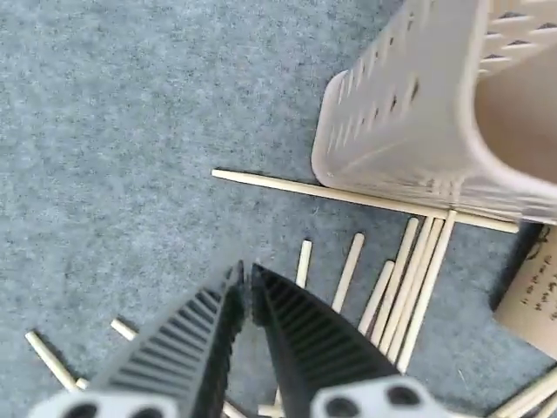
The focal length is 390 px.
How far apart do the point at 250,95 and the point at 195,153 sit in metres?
0.05

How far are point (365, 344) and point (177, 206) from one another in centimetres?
16.3

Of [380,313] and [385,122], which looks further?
[380,313]

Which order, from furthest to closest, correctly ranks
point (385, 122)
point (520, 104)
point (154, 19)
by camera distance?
point (154, 19)
point (520, 104)
point (385, 122)

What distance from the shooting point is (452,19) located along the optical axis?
89 mm

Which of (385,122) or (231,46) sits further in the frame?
(231,46)

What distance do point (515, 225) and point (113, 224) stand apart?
0.796 feet

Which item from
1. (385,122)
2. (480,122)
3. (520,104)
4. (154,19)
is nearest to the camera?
(385,122)

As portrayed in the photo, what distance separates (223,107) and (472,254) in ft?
0.59

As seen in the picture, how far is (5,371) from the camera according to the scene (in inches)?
8.84

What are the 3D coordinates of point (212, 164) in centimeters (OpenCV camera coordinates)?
(-3.8, -2.7, 23.2)

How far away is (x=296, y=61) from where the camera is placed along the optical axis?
0.23 metres

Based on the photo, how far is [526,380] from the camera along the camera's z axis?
10.17 inches

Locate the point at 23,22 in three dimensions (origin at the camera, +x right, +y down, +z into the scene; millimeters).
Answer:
(-141, -105, 217)

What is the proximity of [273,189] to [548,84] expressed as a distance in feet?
0.46

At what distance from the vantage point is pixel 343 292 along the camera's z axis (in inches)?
9.40

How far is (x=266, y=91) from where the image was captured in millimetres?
233

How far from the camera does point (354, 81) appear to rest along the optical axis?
18.0cm

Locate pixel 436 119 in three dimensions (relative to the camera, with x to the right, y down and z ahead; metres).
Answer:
(0.036, -0.021, 0.090)

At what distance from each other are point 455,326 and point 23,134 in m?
0.28

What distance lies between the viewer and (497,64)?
0.18 meters

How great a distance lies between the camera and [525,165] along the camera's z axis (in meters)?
0.17
